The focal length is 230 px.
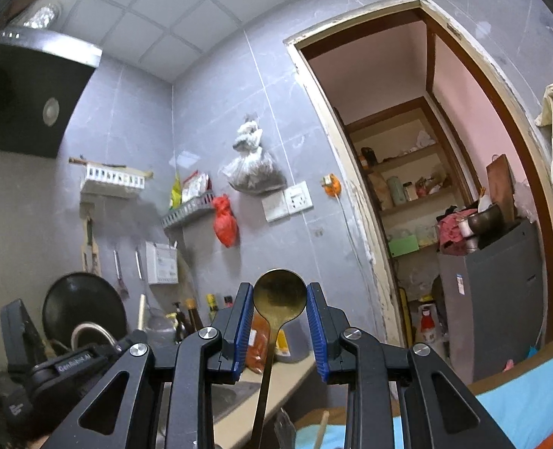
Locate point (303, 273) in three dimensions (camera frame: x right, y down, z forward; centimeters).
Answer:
(8.5, 15.9, 73.6)

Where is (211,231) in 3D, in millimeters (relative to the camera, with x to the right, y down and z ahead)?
(-270, 29, 941)

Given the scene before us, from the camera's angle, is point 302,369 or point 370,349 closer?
point 370,349

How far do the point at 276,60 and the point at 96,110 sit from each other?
33.55 inches

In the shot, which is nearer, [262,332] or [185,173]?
[262,332]

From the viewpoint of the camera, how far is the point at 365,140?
1.969 m

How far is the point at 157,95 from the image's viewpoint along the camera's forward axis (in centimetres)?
110.1

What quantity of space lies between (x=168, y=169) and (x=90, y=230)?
0.537 m

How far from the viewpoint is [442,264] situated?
3.570 feet

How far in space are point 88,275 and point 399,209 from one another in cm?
206.8

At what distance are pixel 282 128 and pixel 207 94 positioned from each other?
1.819ft

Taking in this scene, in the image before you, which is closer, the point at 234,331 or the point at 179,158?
the point at 234,331

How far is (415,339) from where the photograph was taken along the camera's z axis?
1323 millimetres

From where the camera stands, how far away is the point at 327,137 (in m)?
0.726

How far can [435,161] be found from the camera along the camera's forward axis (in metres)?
1.650

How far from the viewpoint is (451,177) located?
5.009 feet

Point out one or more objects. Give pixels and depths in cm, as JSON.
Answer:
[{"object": "brass spoon", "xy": [279, 298], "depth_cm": 11.6}, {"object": "tabletop", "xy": [252, 401], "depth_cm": 43.2}]

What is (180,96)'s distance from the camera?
1162 mm
